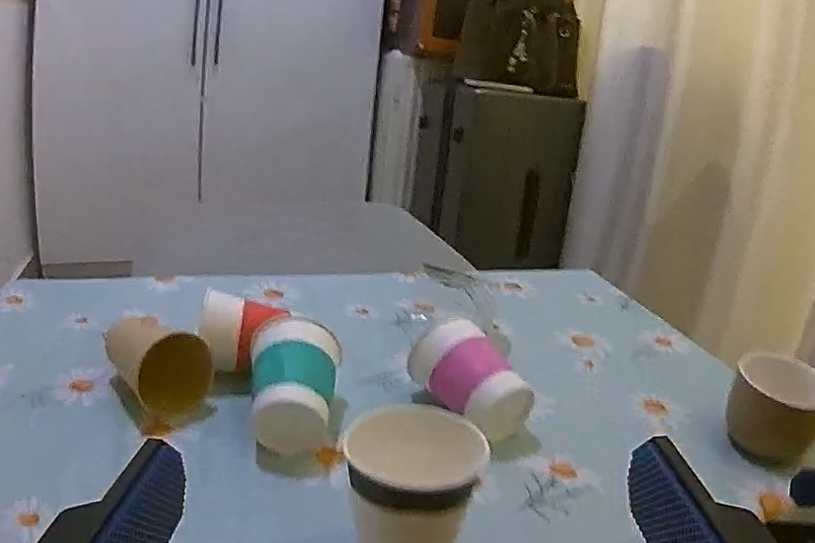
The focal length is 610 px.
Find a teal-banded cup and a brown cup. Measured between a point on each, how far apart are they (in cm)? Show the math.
Teal-banded cup: at (295, 353), depth ≈ 43.8 cm
Brown cup: at (777, 407), depth ≈ 42.3 cm
Difference in the image plane ≈ 38.4 cm
Depth difference = 43.8 − 42.3 = 1.5 cm
Distance = √(difference in the image plane² + depth difference²) = √(38.4² + 1.5²) = 38.4 cm
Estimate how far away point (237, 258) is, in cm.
85.3
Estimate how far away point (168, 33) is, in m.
1.465
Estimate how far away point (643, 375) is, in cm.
58.7
